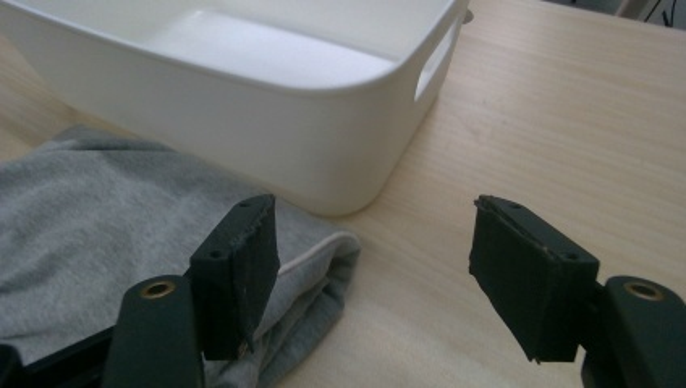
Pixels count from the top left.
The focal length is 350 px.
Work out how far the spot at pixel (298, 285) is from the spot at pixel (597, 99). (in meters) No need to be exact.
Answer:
Approximately 0.28m.
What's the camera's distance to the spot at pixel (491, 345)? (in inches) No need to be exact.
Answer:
Approximately 6in.
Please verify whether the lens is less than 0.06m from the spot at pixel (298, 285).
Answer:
No.
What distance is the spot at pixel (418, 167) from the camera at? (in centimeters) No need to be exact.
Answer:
Approximately 23cm.
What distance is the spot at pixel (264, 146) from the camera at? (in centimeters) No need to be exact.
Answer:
Approximately 17cm.
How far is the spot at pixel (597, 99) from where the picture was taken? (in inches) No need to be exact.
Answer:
Approximately 11in.
